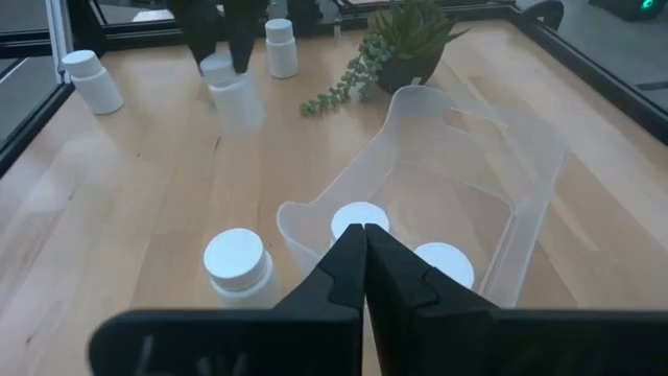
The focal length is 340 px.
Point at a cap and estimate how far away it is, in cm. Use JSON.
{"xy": [235, 257], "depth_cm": 20.3}
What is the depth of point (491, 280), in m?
0.259
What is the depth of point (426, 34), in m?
0.373
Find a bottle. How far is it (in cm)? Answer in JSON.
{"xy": [91, 78], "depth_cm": 40.8}
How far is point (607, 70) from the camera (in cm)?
42.7
